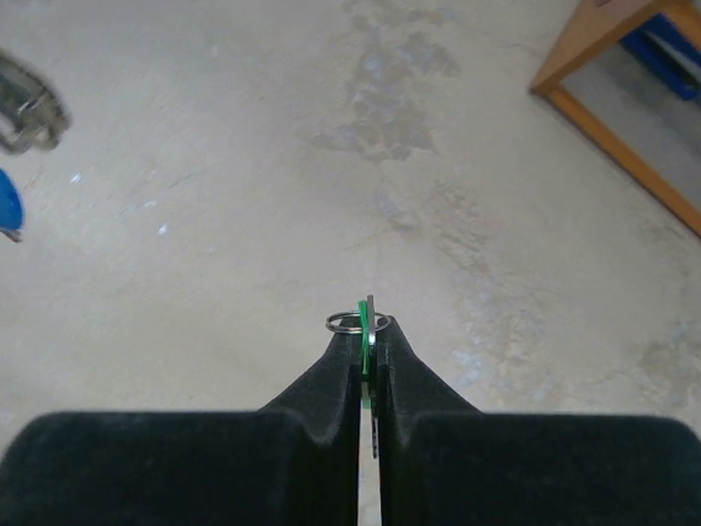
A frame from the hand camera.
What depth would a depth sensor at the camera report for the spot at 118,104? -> Looks like 38.7 centimeters.
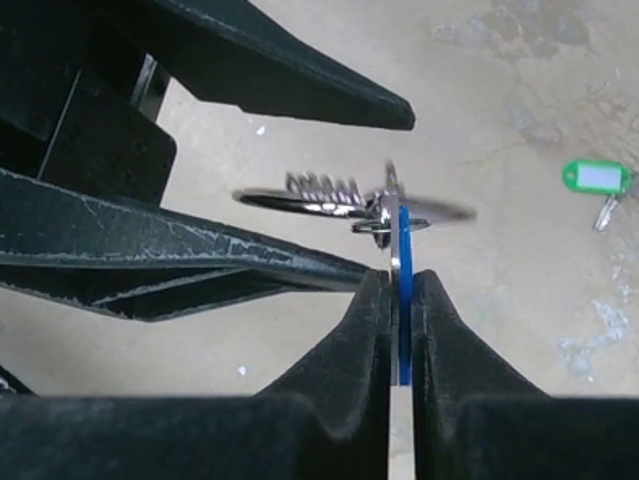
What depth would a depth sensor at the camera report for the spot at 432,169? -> Looks like 44.4 centimeters.
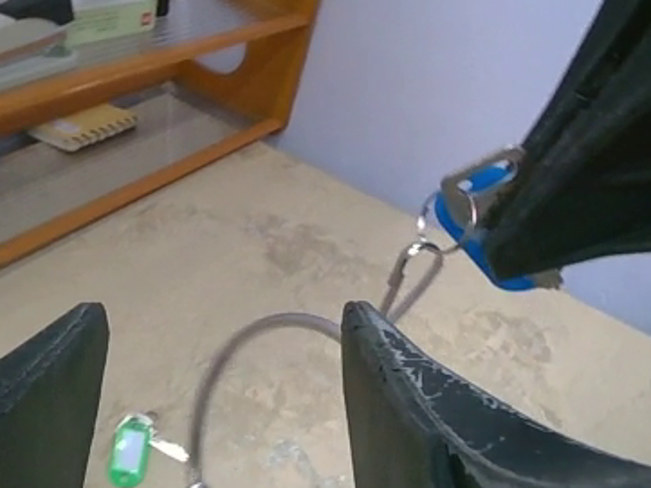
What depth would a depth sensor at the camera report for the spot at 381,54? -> Looks like 76.7 centimeters.
